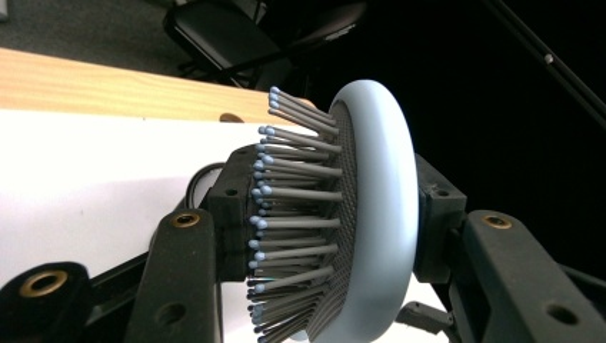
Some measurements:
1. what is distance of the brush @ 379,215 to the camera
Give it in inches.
It's roughly 3.0 inches from the lens.
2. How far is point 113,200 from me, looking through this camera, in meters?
0.290 meters or so.
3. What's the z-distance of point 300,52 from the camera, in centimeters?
82.0 centimeters, roughly.
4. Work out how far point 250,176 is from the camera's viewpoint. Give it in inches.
It's roughly 3.7 inches from the lens.
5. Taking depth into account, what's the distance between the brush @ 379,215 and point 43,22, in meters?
I'd say 1.503 meters.
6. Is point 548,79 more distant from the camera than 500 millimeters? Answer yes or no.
yes
